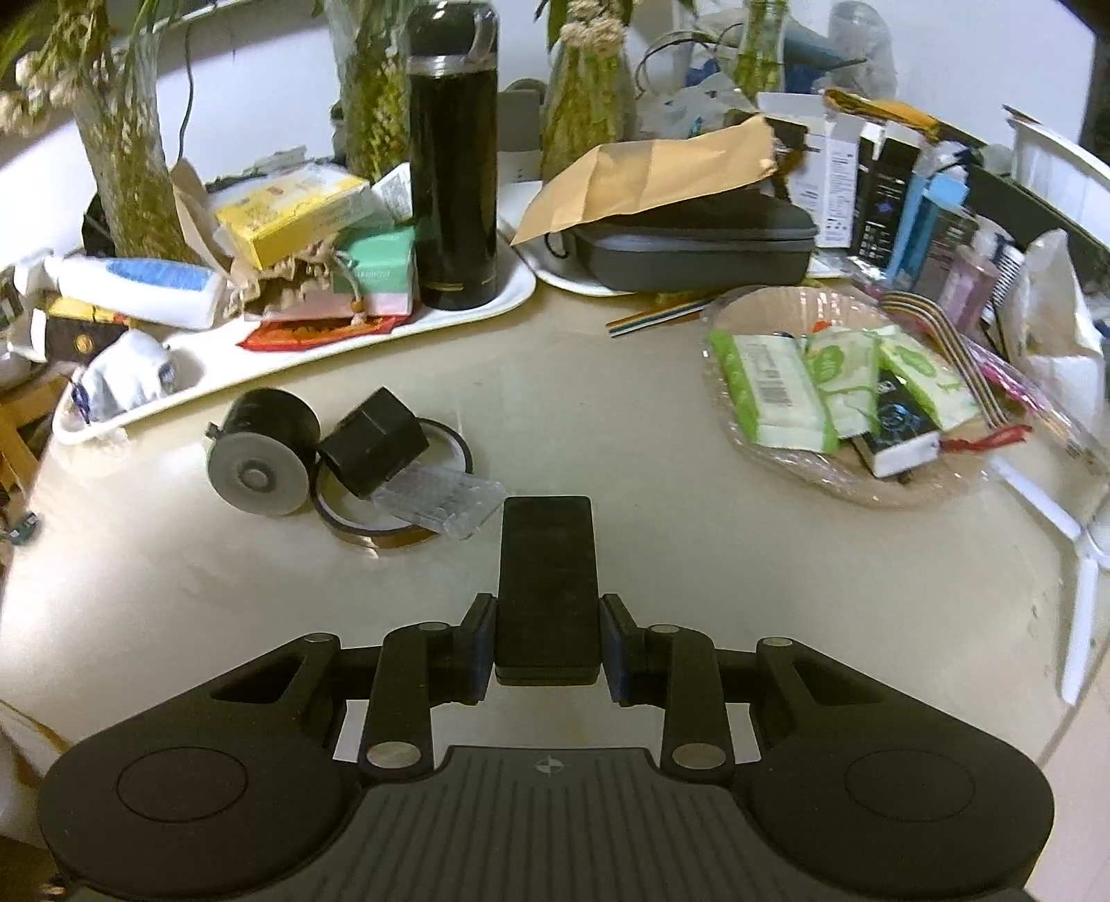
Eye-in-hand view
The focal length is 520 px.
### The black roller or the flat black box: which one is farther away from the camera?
That would be the black roller.

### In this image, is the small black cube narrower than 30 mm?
Nope.

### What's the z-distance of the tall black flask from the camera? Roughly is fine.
Maybe 296 mm.

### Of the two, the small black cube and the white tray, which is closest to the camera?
Closer: the small black cube

